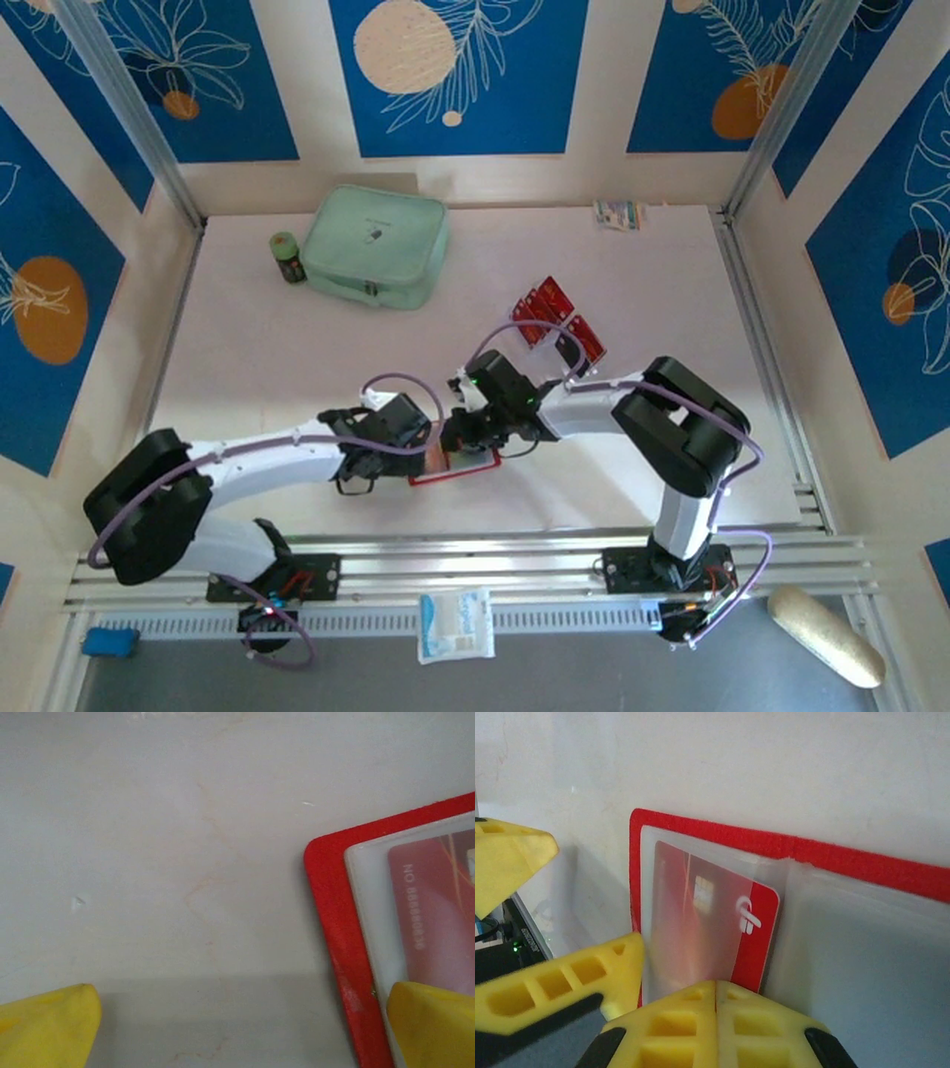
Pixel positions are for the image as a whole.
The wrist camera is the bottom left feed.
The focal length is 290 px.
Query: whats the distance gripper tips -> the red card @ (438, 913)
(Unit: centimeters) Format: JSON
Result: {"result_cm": 7.0}
